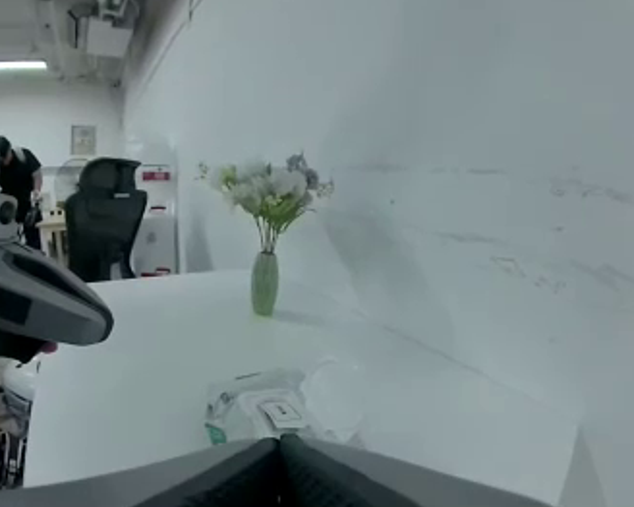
is the spot at pixel (x=68, y=438) more distant from the lens than the spot at pixel (x=252, y=107)
no
What is the distance between the camera and the spot at pixel (x=385, y=161)?
Close to 64.5 cm.
Give me the range from the camera to the spot at pixel (x=300, y=177).
I'd estimate 52.8 cm.
From where this photo was taken, how far away is the spot at pixel (x=281, y=235)?
Looks like 94.3 cm.
Distance of the spot at pixel (x=468, y=49) relative to the spot at pixel (x=385, y=161)?
My estimate is 28.1 cm.
Tell me the depth offset from the spot at pixel (x=468, y=49) to the spot at pixel (x=256, y=124).
It's 57.3 cm farther away.
